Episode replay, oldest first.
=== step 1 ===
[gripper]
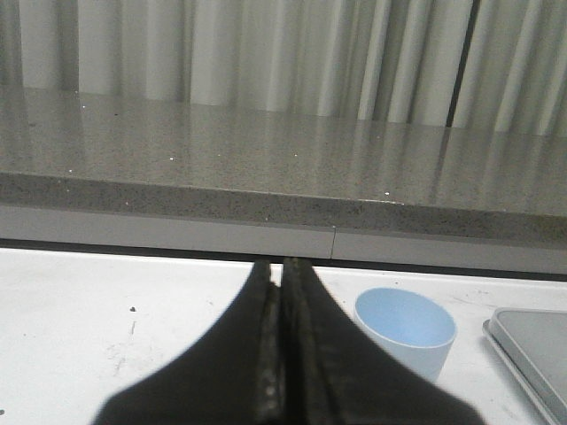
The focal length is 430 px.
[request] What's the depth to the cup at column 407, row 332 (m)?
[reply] Looks like 0.370 meters.
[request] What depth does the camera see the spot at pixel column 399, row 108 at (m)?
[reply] 1.144 meters.
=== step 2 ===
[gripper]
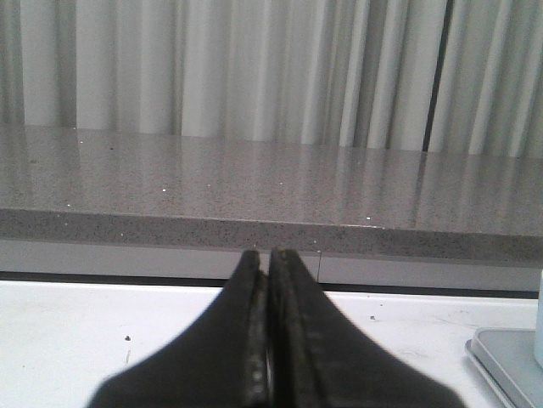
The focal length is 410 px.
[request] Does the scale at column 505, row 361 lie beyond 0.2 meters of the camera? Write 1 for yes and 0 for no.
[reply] 1
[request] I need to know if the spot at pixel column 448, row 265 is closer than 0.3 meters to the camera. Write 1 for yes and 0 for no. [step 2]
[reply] 0
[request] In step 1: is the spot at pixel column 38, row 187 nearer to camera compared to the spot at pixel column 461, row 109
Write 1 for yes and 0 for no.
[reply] 1
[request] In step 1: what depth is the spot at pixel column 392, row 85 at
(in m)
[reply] Approximately 1.141 meters.
